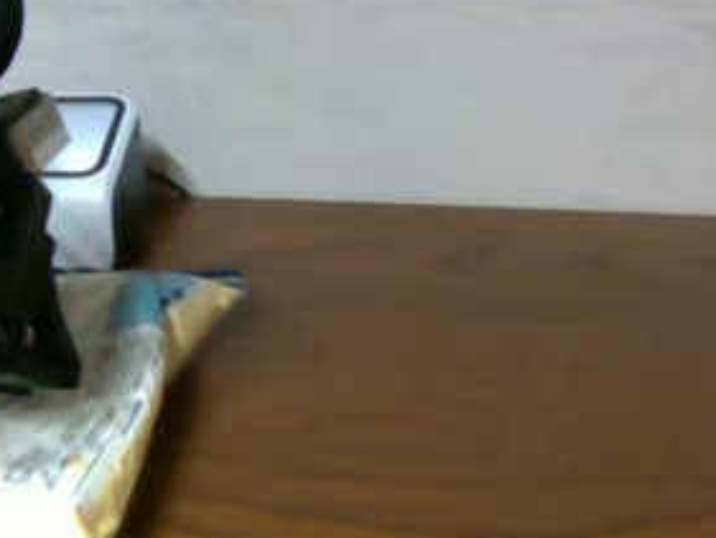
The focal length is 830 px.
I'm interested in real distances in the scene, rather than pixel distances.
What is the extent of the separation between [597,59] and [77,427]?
0.400 metres

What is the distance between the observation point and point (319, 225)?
0.579m

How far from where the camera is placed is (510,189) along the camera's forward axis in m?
0.596

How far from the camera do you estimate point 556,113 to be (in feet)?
1.865

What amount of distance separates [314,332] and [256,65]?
0.215 meters

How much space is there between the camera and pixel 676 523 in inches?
13.02

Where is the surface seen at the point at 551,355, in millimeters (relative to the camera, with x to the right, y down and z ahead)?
(99, 45, 436)

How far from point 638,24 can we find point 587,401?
0.263m

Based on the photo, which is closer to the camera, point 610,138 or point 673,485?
point 673,485

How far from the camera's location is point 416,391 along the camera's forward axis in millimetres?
407

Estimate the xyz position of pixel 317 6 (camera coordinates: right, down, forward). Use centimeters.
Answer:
(-2.8, -17.1, 55.1)

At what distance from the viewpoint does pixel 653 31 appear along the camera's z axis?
21.23 inches

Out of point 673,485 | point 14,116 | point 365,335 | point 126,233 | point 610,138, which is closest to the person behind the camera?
point 14,116

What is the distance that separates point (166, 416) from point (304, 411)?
0.066m

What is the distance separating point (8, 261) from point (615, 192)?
43.5cm

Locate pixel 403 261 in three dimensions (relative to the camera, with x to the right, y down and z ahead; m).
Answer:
(0.028, -0.004, 0.531)

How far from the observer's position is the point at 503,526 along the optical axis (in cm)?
32.7

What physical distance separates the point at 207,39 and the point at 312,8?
7.5cm

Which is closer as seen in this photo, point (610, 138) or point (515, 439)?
point (515, 439)

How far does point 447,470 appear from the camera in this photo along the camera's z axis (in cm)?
35.6

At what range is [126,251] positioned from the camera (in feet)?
1.734

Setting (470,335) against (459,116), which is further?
(459,116)

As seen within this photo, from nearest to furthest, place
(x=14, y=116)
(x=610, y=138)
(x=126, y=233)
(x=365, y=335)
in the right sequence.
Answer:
(x=14, y=116) → (x=365, y=335) → (x=126, y=233) → (x=610, y=138)
